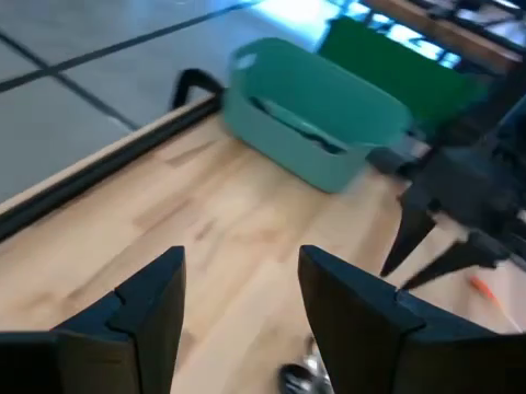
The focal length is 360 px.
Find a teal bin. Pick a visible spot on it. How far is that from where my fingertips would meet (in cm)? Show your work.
Where the fingertips would meet: at (243, 262), depth: about 11.0 cm
Teal bin: at (306, 111), depth: about 66.7 cm
Ahead = object depth - fingertip depth = 66.7 - 11.0 = 55.7 cm
Right of the fingertips: about 17.0 cm
Down from the fingertips: about -18.8 cm
Distance = sqrt(ahead^2 + right^2 + down^2) = sqrt(55.7^2 + 17.0^2 + (-18.8)^2) = 61.2 cm
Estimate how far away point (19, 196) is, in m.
0.41
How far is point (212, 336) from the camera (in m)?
0.37
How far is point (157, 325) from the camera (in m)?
0.07
